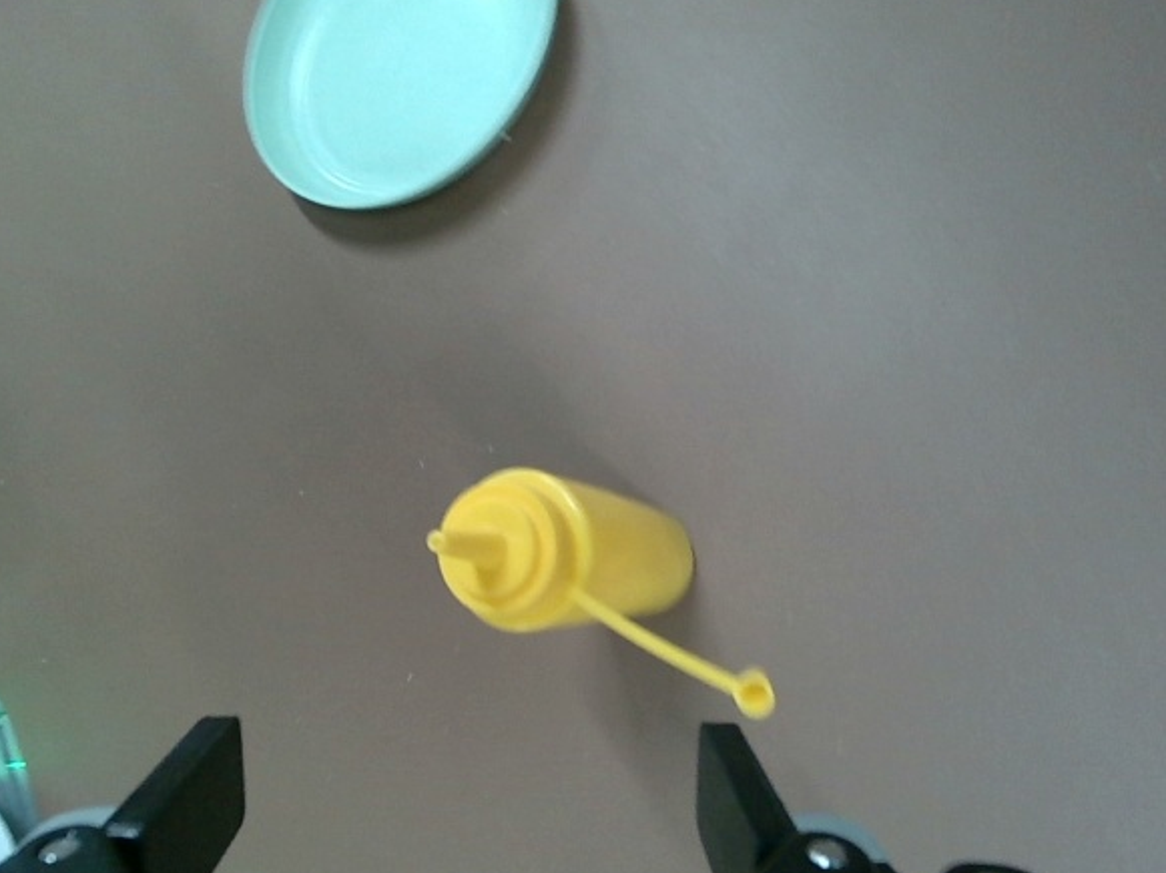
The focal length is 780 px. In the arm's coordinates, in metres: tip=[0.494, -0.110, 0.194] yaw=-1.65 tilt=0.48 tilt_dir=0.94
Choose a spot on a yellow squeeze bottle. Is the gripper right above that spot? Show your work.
Yellow squeeze bottle: at (544, 552)
Spot straight below the gripper: (683, 642)
Gap right in the image ~ -0.003 m
Gap up in the image ~ 0.039 m
Image right, in the arm's axes = (cos(yaw), sin(yaw)) = (cos(-1.65), sin(-1.65)) = (-0.079, -0.997)
Image up, in the arm's axes = (-sin(yaw), cos(yaw)) = (0.997, -0.079)
Move = gap right * image right + gap up * image up = -0.003 * (-0.079, -0.997) + 0.039 * (0.997, -0.079) = (0.039, 0.000) m
Target = tip + move = (0.494, -0.110) + (0.039, 0.000) = (0.533, -0.110) m
Distance to move = sqrt(0.039**2 + 0.000**2) = 0.039 m
Lined up (within 0.02 m)? 0.039 >= 0.02, so no
